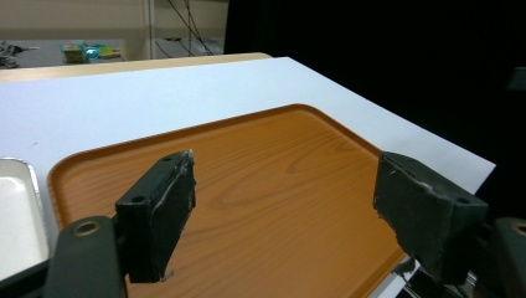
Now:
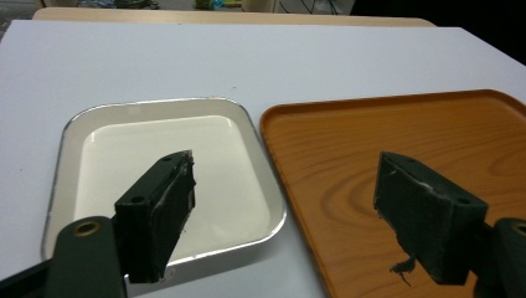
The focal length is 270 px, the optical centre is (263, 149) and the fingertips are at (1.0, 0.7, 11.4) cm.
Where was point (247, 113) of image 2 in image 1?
[29, 169]
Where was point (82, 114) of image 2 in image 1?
out of view
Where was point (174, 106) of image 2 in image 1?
out of view
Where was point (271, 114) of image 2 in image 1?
[66, 164]
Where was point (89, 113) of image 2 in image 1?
out of view
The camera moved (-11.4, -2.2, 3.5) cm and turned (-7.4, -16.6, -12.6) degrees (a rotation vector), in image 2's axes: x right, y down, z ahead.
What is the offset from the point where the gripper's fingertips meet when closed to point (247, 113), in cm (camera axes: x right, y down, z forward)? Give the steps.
Match in image 1: (29, 169)
Lens distortion: small
Without the rotation = (29, 169) rotated by (7.4, 16.6, 12.6) degrees = (144, 98)
Disparity in x = 144 − 247 = -103 px
Pixels from centre = 144 − 263 = -119 px
Depth = (focal length × move right − pixels from centre × move ahead) / disparity = (270 × (-11.4) − (-119) × 3.5) / (-103) = (-3078 − (-416.5)) / (-103) = -2661.5 / (-103) = 25.8 cm
Right of the camera = (x − centre x) × depth / focal length = (247 − 263) × 25.8 / 270 = -1.5 cm
Down from the camera = (y − centre y) × depth / focal length = (113 − 149) × 25.8 / 270 = -3.4 cm
Offset = (right, down, depth) − fingertips = (-1.5, -3.4, 25.8) − (1.0, 0.7, 11.4) = (-2.5, -4.1, 14.4) cm
Would closing now pinch that exact spot? no
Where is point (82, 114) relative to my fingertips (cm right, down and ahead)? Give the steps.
Match in image 1: out of view, so can't triangulate
Depth ≈ 22.5 cm
Right of the camera = (x − centre x) × depth / focal length = (82 − 263) × 22.5 / 270 = -15.1 cm
Down from the camera = (y − centre y) × depth / focal length = (114 − 149) × 22.5 / 270 = -2.9 cm
Offset = (right, down, depth) − fingertips = (-15.1, -2.9, 22.5) − (1.0, 0.7, 11.4) = (-16.1, -3.6, 11.1) cm
Would closing now pinch that exact spot? no
